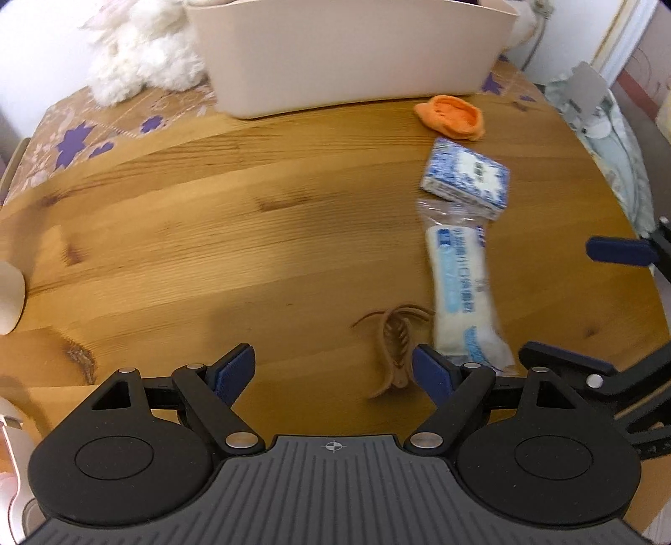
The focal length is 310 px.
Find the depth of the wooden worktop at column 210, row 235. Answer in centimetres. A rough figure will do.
About 20cm.
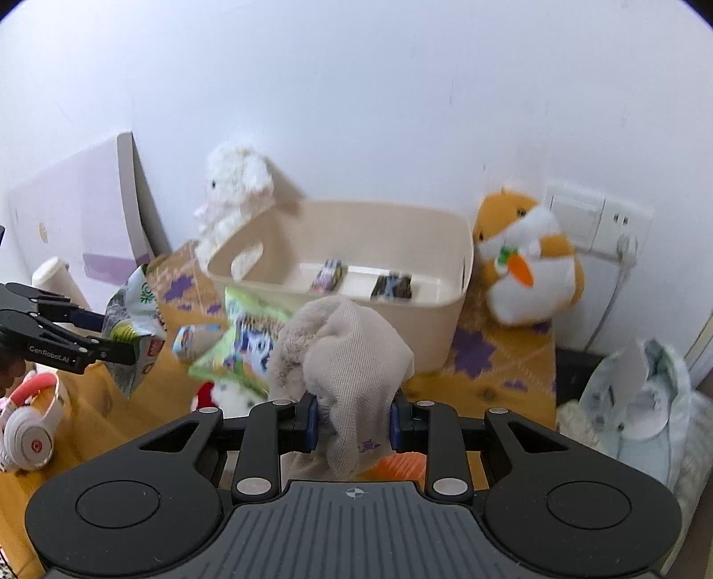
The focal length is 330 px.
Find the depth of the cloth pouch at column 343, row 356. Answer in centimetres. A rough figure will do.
About 12cm.
